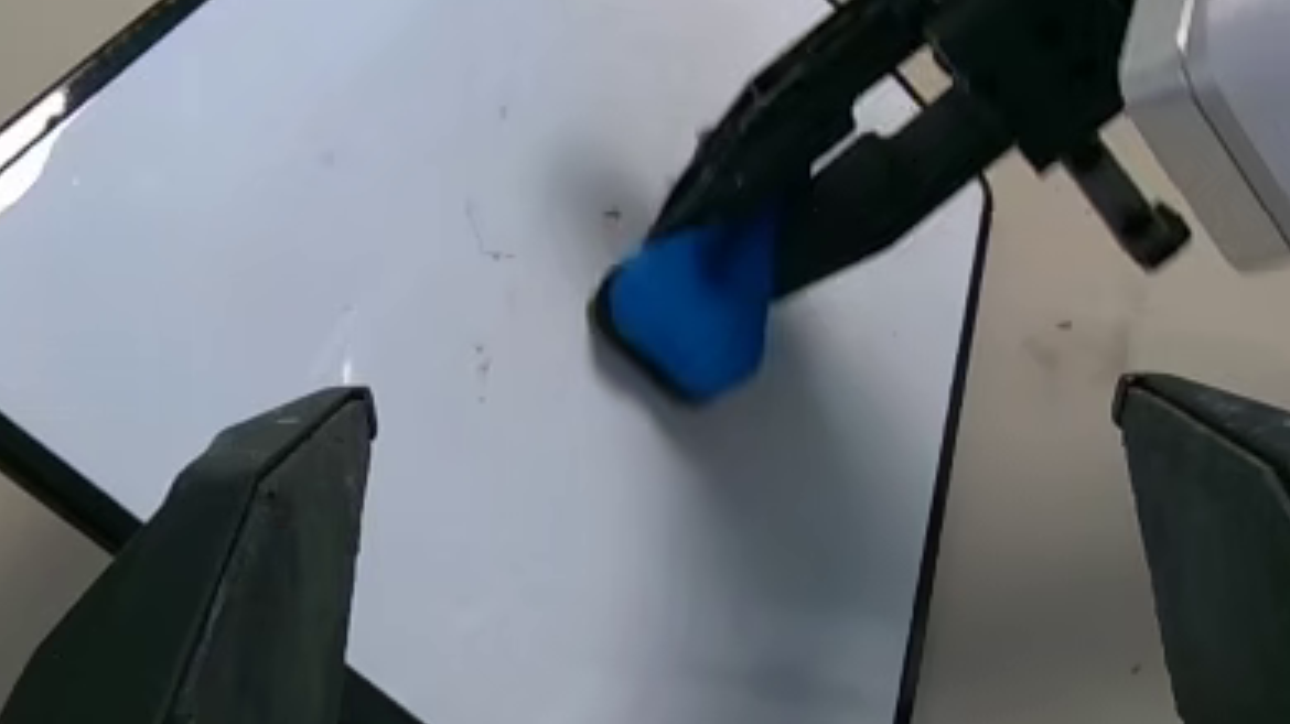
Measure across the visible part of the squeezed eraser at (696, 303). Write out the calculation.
True size ≈ 1.4 cm
Opposite edges: (676, 233), (722, 395)
Size in the image = √((722 − 676)² + (395 − 233)²) = 168 px
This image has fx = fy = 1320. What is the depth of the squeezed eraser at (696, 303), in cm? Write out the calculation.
Depth = focal length × true size ÷ size in the image = 1320 × 1.4 ÷ 168 = 11.0 cm
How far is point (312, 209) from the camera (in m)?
0.09
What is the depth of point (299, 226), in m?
0.09
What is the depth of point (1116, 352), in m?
0.16
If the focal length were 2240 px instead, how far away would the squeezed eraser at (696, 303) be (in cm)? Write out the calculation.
Depth = focal length × true size ÷ size in the image = 2240 × 1.4 ÷ 168 = 18.7 cm
